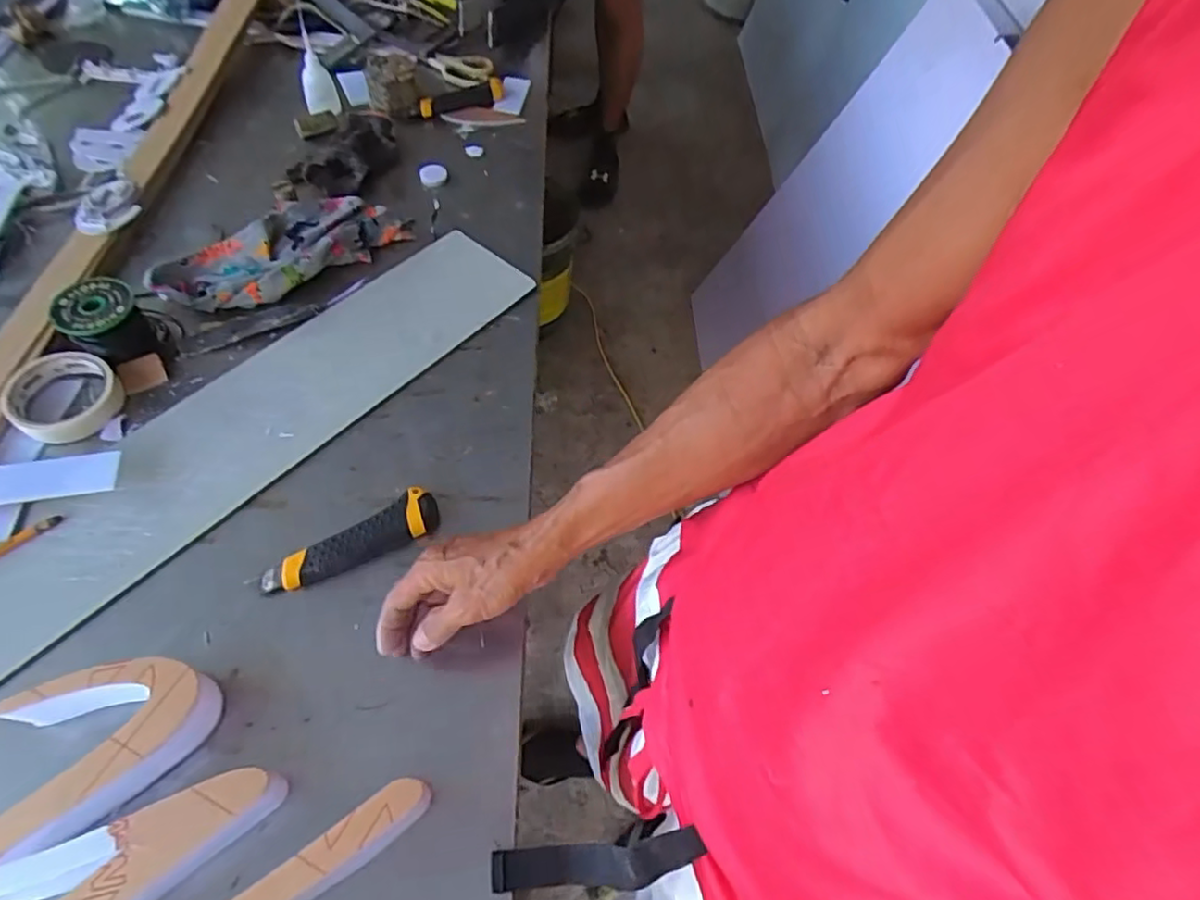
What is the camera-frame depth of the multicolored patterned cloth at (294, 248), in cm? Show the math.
Edge pixels: (172, 302), (386, 208)
Real span across the line of sight ~ 26.4 cm
Apparent span = sqrt((386 - 172)**2 + (302 - 208)**2) = 234 px
Focal length ~ 650 px
Depth = focal length * real span / apparent span = 650 * 26.4 / 234 = 73.3 cm
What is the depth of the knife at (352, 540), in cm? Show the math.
Edge pixels: (259, 591), (437, 502)
Real span across the line of sight ~ 17.2 cm
Apparent span = sqrt((437 - 259)**2 + (591 - 502)**2) = 199 px
Depth = focal length * real span / apparent span = 650 * 17.2 / 199 = 56.2 cm
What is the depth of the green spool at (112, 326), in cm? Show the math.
Edge pixels: (77, 282), (125, 362)
Real span across the line of sight ~ 9.1 cm
Apparent span = sqrt((125 - 77)**2 + (362 - 282)**2) = 93 px
Depth = focal length * real span / apparent span = 650 * 9.1 / 93 = 63.6 cm
